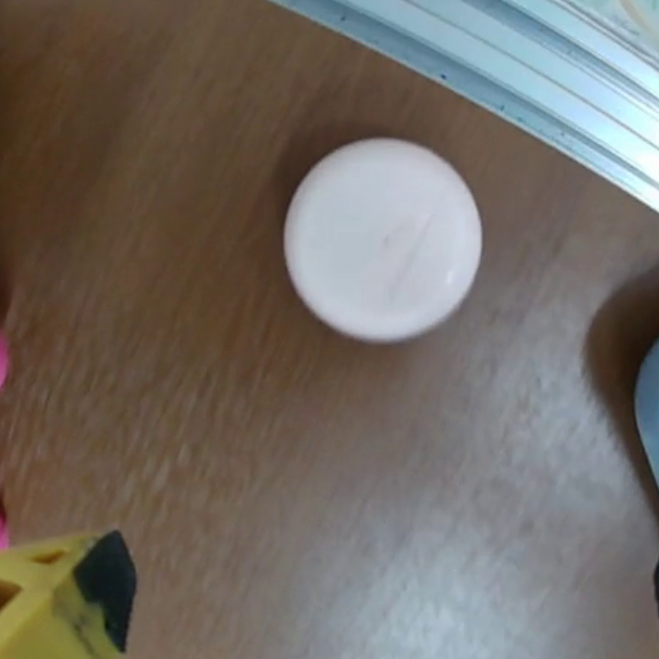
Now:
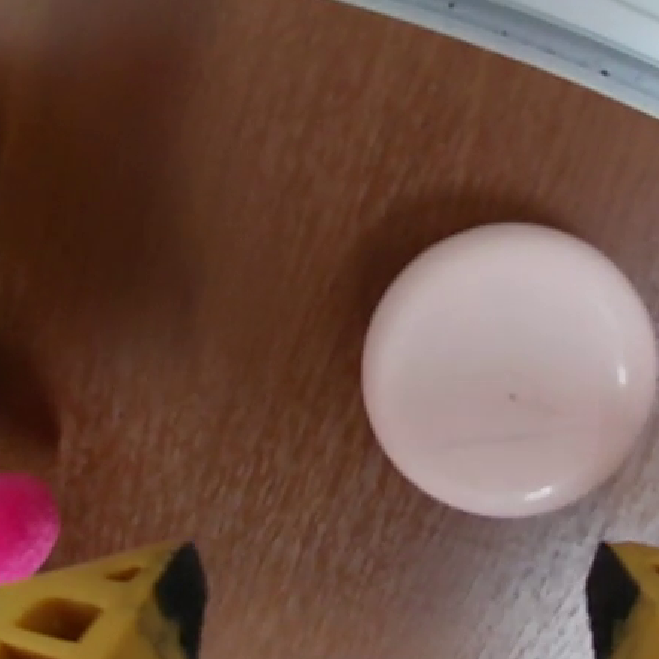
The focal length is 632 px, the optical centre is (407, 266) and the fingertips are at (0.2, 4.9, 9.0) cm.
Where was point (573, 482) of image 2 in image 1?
[415, 319]
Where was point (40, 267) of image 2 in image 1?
[20, 164]
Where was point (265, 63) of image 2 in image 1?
[218, 36]
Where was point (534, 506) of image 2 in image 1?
[390, 330]
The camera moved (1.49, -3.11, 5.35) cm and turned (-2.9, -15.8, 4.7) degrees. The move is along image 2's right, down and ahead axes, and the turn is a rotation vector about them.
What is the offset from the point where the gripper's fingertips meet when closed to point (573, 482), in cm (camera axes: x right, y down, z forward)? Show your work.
In image 1: (415, 319)
Lens distortion: too large to triangulate
Depth ≈ 9.2 cm
Right of the camera ≈ 2.6 cm
Down from the camera ≈ 3.4 cm
From the fingertips = (right, down, depth) - fingertips = (2.6, 3.4, 9.2) - (0.2, 4.9, 9.0) = (2.4, -1.5, 0.2) cm
Would the fingertips close on that exact spot? maybe
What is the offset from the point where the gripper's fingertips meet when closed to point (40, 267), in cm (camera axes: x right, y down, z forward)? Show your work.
In image 1: (20, 164)
Lens distortion: too large to triangulate
Depth ≈ 12.6 cm
Right of the camera ≈ -8.4 cm
Down from the camera ≈ 0.0 cm
From the fingertips = (right, down, depth) - fingertips = (-8.4, 0.0, 12.6) - (0.2, 4.9, 9.0) = (-8.6, -4.9, 3.6) cm
Would the fingertips close on that exact spot? no
